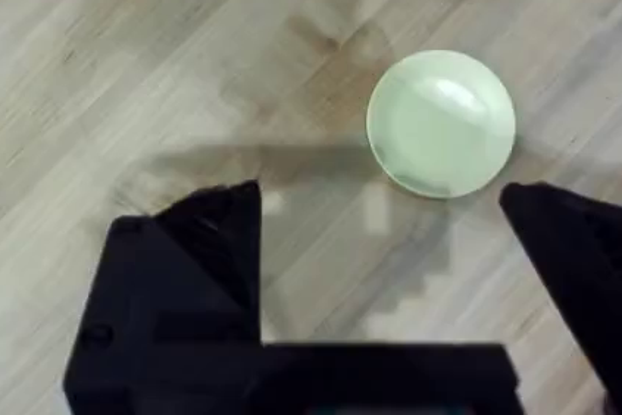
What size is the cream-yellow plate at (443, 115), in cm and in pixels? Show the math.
True span ≈ 11.5 cm
Opposite edges: (387, 71), (493, 177)
Apparent span = √((493 - 387)² + (177 - 71)²) = 150 px
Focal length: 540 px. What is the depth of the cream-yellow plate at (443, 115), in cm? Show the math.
Depth = focal length × true span / apparent span = 540 × 11.5 / 150 = 41.4 cm
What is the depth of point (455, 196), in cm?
41.0
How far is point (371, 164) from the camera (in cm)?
41.6
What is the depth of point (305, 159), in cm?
41.5
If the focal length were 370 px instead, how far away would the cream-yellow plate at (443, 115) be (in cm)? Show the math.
Depth = focal length × true span / apparent span = 370 × 11.5 / 150 = 28.4 cm
